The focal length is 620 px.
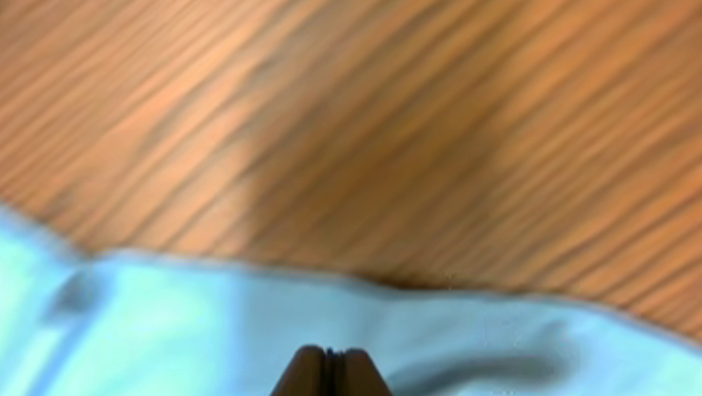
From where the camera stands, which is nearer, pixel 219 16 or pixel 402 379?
pixel 219 16

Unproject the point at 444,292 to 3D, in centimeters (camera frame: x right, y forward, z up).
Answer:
(3.3, 22.3, -3.3)

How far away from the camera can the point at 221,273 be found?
8.57 inches

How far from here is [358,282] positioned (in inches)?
8.70

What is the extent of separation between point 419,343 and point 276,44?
11.7cm

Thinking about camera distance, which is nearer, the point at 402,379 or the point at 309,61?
the point at 309,61

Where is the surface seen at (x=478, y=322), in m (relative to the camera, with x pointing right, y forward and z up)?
(0.045, 0.226, -0.044)

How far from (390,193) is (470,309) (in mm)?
51

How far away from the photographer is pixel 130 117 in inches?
8.13

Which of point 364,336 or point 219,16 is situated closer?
point 219,16

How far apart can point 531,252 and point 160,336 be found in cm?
13.5

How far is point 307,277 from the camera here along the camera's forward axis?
0.219 m

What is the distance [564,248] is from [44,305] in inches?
7.26

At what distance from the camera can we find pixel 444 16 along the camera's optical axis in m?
0.206

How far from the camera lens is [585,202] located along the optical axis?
220mm

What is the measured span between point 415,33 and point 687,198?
11.3 cm

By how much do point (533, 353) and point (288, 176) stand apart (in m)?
0.109

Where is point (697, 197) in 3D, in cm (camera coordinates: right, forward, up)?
(12.3, 22.2, 0.1)

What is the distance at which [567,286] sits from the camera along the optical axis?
0.225m

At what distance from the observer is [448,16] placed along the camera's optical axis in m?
0.206

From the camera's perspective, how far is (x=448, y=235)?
220 mm
